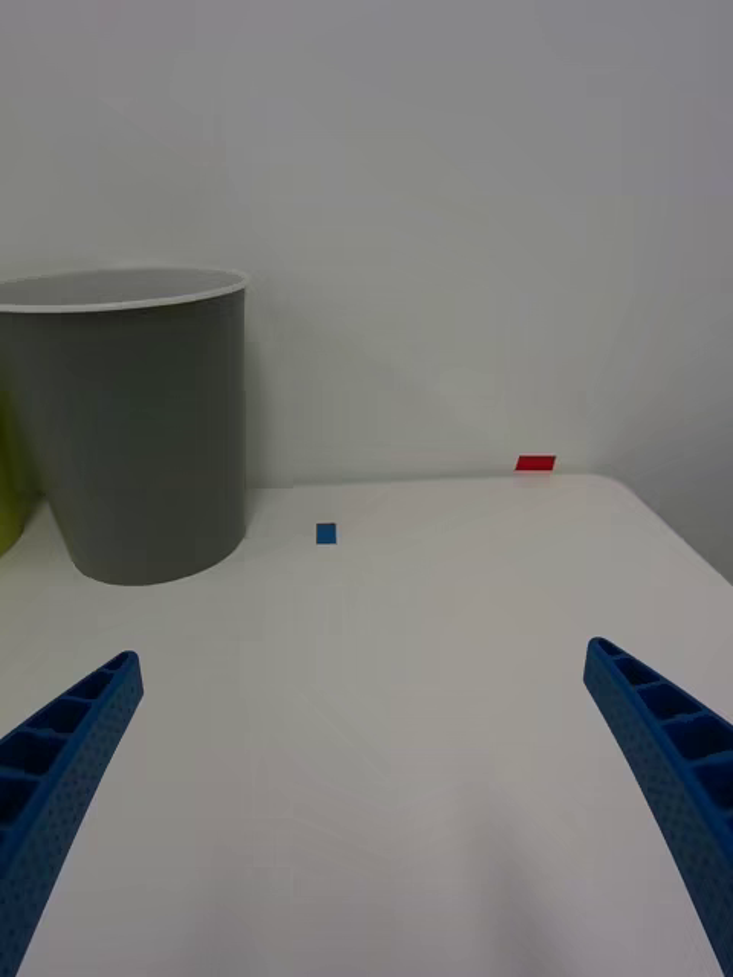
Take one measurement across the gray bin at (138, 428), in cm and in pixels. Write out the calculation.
Physical span ~ 27.6 cm
Edge pixels: (122, 269), (122, 583)
Span in pixels = 583 - 269 = 314 px
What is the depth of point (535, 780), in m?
0.33
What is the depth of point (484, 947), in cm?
25.7
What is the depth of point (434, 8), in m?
0.47
